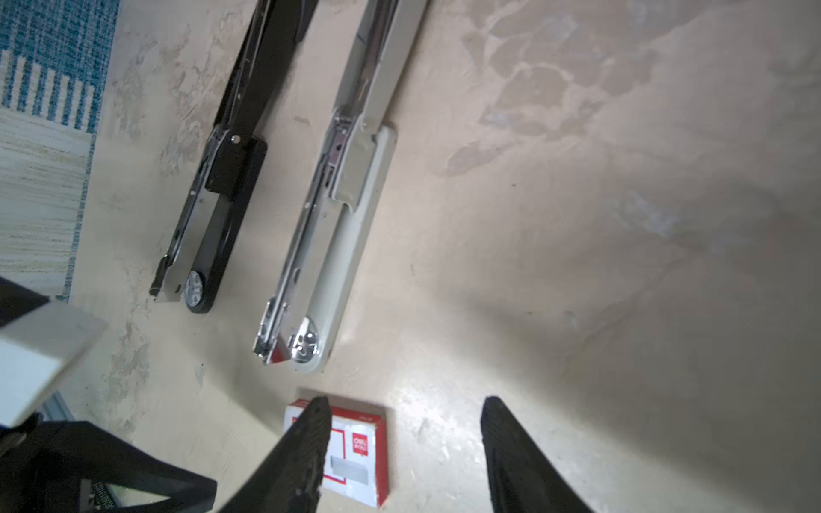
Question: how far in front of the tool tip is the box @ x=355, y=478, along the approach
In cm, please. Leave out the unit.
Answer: 2.7

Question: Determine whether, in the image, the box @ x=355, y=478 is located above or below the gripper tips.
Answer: below

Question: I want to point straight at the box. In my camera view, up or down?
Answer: down

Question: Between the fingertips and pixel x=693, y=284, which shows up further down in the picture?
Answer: the fingertips

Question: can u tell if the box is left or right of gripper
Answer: left

